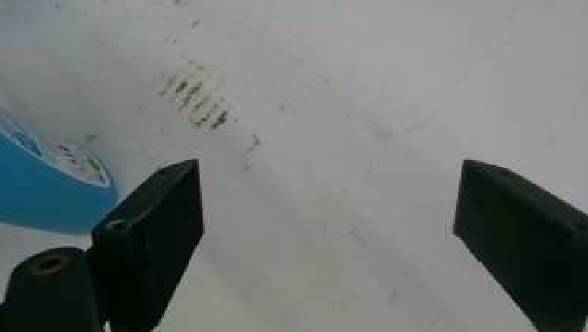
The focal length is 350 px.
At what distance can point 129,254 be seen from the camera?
6.5cm

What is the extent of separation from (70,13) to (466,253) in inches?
14.70

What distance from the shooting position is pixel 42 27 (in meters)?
0.306

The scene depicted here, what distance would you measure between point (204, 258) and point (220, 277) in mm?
17

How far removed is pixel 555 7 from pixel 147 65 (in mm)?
319

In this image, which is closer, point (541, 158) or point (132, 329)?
point (132, 329)

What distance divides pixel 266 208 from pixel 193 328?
0.283 ft

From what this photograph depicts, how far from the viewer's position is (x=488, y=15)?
25.8cm

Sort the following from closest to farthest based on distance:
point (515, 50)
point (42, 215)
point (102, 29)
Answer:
point (42, 215) → point (515, 50) → point (102, 29)

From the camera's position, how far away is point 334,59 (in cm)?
26.2

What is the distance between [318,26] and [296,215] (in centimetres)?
15.1

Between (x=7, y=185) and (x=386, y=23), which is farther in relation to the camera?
(x=386, y=23)

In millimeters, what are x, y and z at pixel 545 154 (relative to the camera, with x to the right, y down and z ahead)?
(164, -7, 222)

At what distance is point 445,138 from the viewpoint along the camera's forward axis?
233 mm

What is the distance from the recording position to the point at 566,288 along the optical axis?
6.8cm

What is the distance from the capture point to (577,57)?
9.42 inches

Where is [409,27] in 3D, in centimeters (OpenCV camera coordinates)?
(8.9, -10.6, 26.2)

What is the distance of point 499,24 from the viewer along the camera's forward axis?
0.254m

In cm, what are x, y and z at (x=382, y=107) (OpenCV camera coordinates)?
(6.3, -4.2, 24.5)

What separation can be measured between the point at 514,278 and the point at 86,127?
29.1 cm

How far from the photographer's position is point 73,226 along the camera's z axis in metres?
0.214

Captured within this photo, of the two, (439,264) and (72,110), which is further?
(72,110)

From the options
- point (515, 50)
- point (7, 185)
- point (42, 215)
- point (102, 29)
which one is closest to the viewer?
point (7, 185)
